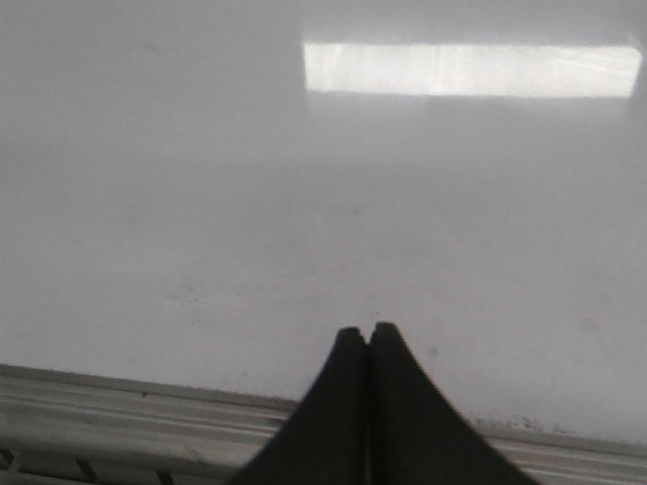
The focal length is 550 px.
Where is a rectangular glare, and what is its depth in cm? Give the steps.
Pixel: (473, 72)
Endpoints: (305, 69), (637, 72)
Size in pixels = sqrt((637 - 305)^2 + (72 - 69)^2) = 332 px
True size ≈ 9.8 cm
Distance = focal length * true size / size in pixels = 550 * 9.8 / 332 = 16.2 cm
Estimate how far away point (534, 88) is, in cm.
16.3
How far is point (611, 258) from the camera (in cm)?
15.9
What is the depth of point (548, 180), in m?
0.159
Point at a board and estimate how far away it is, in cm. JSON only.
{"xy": [172, 183], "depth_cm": 17.2}
